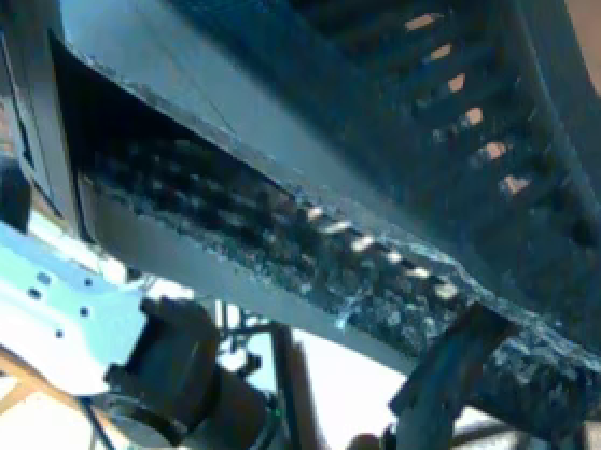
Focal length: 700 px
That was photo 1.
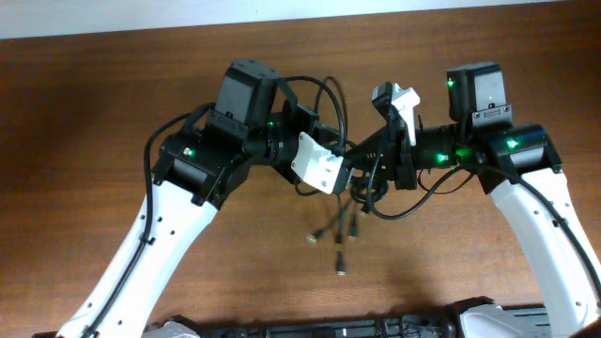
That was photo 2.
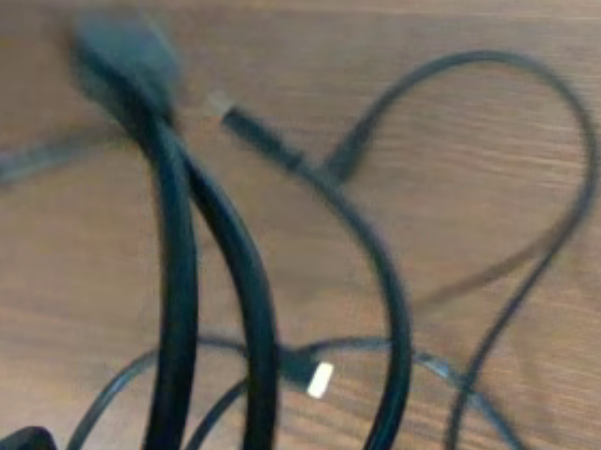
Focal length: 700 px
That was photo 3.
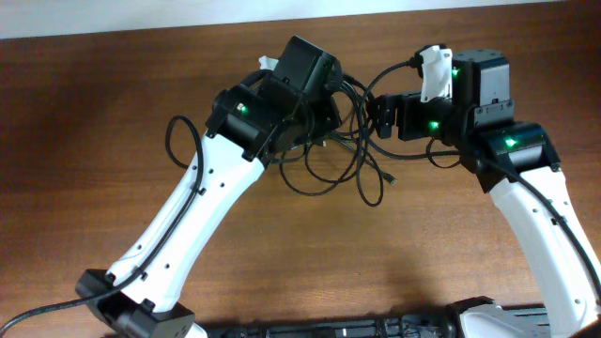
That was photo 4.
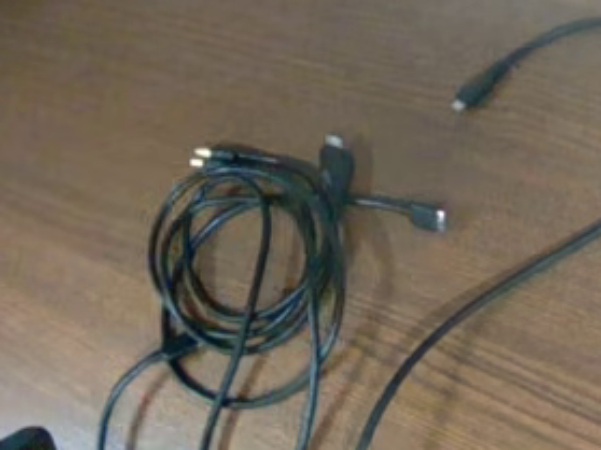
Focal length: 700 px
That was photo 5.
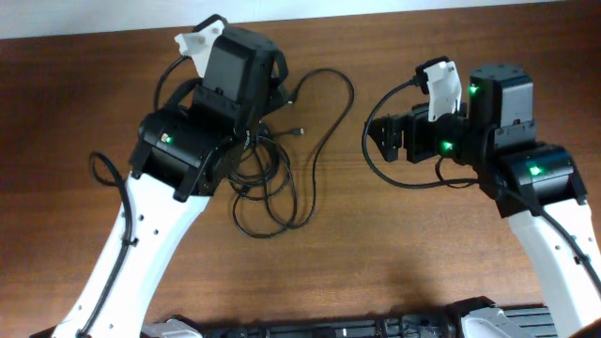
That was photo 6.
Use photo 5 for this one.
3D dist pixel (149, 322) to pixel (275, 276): 9.8 cm
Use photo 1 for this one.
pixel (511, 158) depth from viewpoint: 8.1 cm
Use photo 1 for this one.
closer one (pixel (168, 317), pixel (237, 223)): pixel (237, 223)
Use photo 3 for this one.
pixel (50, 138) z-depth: 54.9 cm
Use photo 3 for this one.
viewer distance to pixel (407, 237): 39.5 cm
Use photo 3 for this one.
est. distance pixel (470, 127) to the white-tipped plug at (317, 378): 16.8 cm
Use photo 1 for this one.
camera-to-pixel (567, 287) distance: 7.6 cm
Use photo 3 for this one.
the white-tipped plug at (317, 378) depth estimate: 39.1 cm
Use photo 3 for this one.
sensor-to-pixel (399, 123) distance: 42.4 cm
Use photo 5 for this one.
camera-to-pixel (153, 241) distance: 52.5 cm
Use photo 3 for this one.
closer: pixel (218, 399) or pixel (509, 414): pixel (509, 414)
